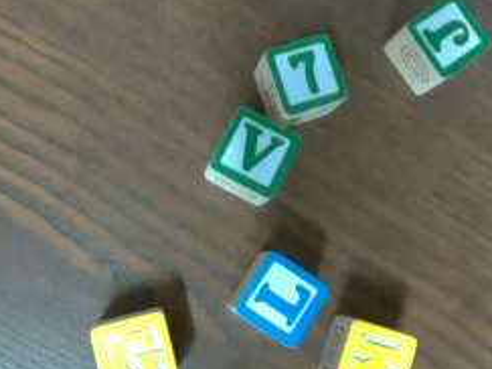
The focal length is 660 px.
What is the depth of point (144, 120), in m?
0.30
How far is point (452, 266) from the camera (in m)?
0.31
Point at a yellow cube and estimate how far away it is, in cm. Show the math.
Pixel: (128, 337)
Endpoints: (98, 364), (170, 345)
Size in the image = sqrt((170 - 98)^2 + (364 - 345)^2) = 74 px
True size ≈ 2.9 cm
Depth = focal length * true size / size in the image = 660 * 2.9 / 74 = 25.9 cm
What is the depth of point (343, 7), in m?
0.32
